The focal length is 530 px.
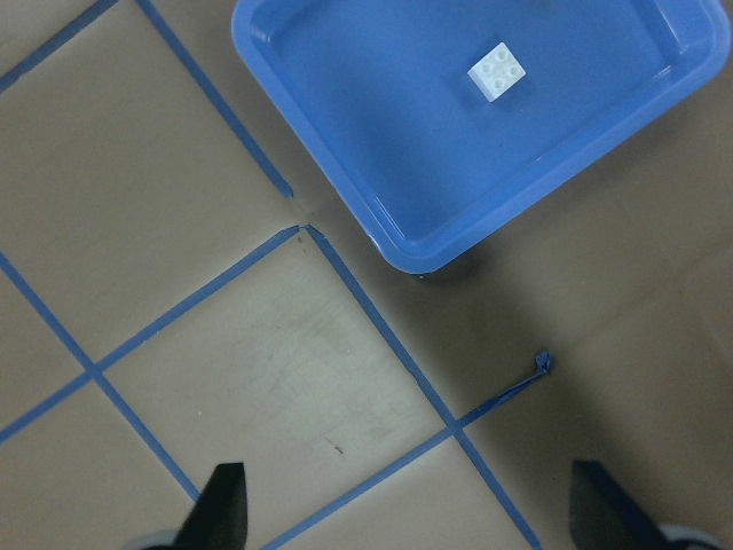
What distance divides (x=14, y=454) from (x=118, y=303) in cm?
18.1

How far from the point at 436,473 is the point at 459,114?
1.093 feet

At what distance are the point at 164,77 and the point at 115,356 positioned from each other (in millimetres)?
252

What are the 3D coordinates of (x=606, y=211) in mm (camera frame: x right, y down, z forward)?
(211, -59, 474)

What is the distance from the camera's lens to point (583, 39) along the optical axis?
1.475ft

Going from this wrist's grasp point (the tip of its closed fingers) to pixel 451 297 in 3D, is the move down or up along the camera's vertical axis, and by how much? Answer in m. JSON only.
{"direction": "up", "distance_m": 0.039}

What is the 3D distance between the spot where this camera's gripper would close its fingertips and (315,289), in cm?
32.9

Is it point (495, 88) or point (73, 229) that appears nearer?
point (495, 88)

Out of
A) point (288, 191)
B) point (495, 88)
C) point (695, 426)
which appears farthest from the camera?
point (695, 426)

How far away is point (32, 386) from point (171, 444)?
0.14m

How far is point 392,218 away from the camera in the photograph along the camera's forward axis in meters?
0.47

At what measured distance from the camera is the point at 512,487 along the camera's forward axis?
513 millimetres

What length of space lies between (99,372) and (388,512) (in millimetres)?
303

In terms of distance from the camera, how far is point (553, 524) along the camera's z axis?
520mm

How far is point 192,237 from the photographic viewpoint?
0.47m

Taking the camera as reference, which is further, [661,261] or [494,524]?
[494,524]

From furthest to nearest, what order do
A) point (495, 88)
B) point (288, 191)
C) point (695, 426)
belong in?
1. point (695, 426)
2. point (288, 191)
3. point (495, 88)

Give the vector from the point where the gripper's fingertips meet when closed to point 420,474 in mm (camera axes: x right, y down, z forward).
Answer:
(37, 132, 349)

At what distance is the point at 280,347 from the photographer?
1.600ft

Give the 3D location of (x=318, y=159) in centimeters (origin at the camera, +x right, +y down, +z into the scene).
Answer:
(-4.1, -9.5, 43.2)

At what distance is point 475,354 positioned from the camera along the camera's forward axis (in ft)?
1.61

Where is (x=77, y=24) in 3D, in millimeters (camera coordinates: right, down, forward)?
(-244, -211, 441)

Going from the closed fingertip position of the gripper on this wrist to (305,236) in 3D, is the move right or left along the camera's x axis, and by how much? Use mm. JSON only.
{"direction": "left", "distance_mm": 70}

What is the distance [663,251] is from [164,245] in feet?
1.47

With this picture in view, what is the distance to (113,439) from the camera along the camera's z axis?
498 millimetres

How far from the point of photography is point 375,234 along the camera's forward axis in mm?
444
